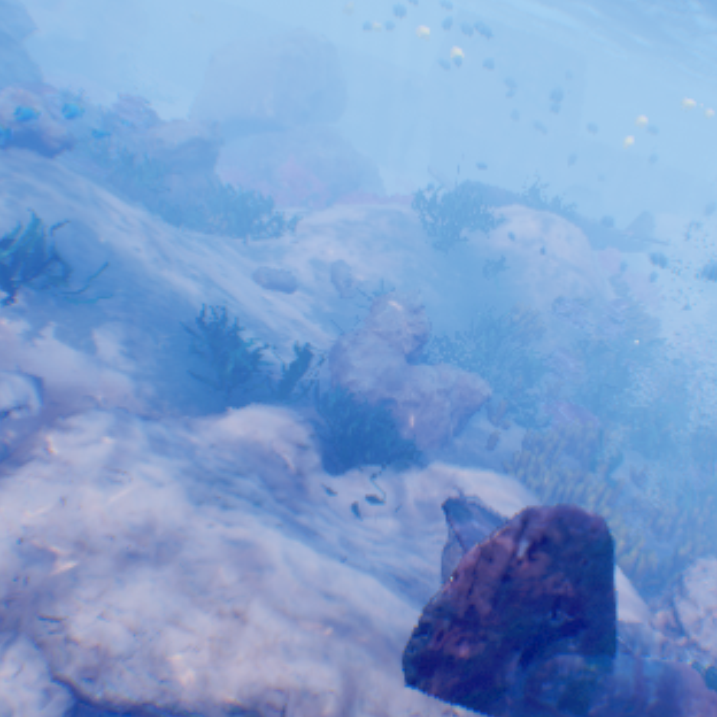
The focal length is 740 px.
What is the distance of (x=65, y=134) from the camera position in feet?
46.9

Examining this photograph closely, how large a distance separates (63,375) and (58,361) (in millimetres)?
240

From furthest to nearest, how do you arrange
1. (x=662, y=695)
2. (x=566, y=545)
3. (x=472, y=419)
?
(x=472, y=419)
(x=662, y=695)
(x=566, y=545)

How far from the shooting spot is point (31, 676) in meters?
7.34

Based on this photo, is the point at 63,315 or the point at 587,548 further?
the point at 63,315

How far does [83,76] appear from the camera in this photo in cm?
3468

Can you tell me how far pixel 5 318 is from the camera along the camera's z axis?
34.0ft

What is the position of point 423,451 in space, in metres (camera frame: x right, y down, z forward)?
(1.27, 1.69, 13.60)

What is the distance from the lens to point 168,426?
34.7 feet

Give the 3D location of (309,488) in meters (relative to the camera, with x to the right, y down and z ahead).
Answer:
(-0.64, 1.83, 10.78)

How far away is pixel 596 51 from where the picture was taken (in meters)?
54.4

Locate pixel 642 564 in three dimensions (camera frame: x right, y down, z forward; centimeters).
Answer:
(470, 336, 1178)

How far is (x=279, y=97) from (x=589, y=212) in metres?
24.3

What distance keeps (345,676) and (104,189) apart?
1076 centimetres

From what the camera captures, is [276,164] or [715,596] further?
[276,164]

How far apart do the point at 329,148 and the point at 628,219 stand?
23660 millimetres

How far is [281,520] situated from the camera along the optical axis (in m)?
9.07

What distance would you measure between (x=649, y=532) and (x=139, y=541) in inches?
377

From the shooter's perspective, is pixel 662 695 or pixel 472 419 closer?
pixel 662 695

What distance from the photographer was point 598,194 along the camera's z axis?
4084 cm

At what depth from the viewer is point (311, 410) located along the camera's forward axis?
13.0 m

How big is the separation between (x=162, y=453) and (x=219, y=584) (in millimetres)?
2173

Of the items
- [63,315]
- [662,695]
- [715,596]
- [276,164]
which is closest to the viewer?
[662,695]
